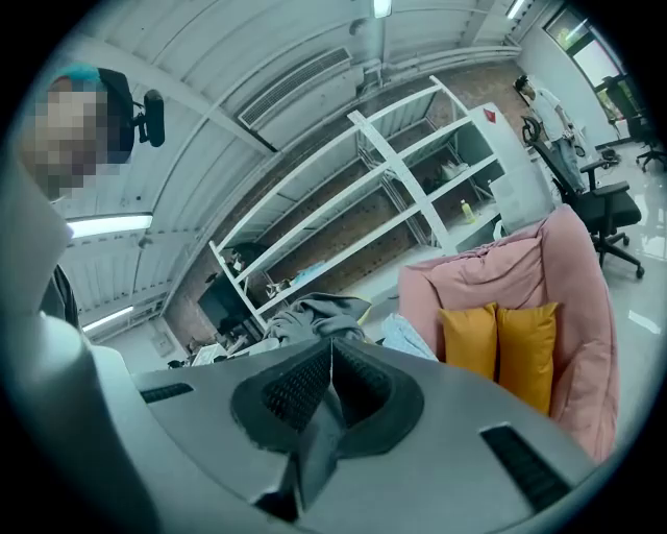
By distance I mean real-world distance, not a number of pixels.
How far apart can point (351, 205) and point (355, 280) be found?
92.1 cm

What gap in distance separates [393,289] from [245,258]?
5.771 ft

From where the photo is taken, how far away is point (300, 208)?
1937 mm

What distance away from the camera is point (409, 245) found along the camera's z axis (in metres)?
1.789

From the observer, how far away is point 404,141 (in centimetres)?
152.7

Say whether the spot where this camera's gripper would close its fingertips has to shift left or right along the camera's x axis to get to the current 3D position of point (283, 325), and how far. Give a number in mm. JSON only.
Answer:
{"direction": "left", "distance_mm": 69}

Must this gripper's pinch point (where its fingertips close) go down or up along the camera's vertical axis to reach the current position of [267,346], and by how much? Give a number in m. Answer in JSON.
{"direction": "down", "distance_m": 0.064}

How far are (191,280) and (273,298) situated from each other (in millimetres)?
2632

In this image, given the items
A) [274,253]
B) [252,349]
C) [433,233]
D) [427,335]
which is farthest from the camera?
[274,253]

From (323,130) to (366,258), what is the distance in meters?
1.751

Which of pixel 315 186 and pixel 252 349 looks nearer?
pixel 252 349

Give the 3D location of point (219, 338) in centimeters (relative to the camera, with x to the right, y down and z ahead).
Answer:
(-202.5, 130.8, 230.9)

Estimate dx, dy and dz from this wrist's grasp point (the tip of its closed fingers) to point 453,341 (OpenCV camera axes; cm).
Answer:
(36.2, 17.2, 26.3)

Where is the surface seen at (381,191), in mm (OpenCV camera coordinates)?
(582, -878, 1735)

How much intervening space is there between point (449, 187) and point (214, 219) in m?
2.970

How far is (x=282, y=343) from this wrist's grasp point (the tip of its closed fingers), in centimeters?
12.8

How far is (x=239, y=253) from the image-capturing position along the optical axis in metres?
1.509

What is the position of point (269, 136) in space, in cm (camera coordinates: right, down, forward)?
(-70.7, -143.6, 139.7)

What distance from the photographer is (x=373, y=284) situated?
1.539 metres

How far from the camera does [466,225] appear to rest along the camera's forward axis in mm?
1175

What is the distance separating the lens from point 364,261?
1.948 m

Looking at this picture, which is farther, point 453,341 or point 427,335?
point 427,335

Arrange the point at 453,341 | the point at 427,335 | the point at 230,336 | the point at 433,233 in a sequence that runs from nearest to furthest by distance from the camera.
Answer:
the point at 453,341 < the point at 427,335 < the point at 433,233 < the point at 230,336

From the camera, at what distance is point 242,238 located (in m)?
1.741

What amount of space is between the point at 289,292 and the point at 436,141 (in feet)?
6.919

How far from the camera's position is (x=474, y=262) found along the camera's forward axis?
1.319 ft

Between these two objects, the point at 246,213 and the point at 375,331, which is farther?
the point at 246,213
